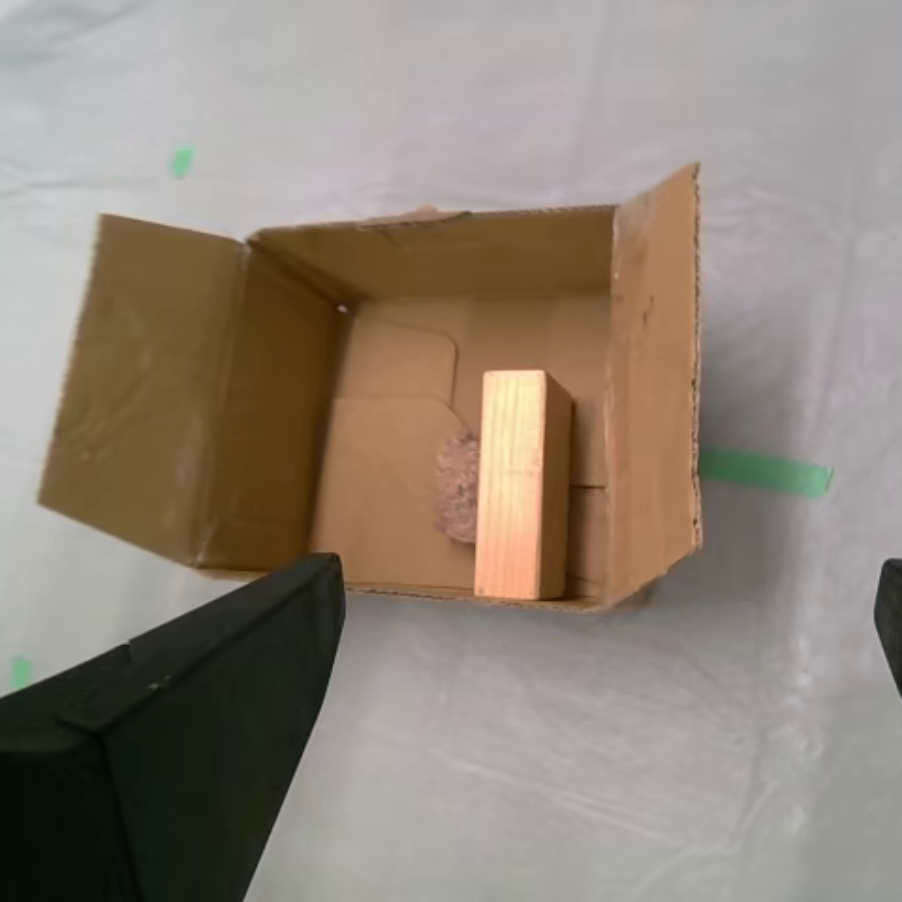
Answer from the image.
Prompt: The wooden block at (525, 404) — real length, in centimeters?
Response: About 11.7 cm.

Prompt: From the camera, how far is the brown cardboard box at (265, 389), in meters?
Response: About 0.429 m.

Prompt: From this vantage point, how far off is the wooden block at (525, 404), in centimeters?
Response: About 38.4 cm.

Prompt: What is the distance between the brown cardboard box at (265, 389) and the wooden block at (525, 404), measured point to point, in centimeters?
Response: About 16.1 cm.

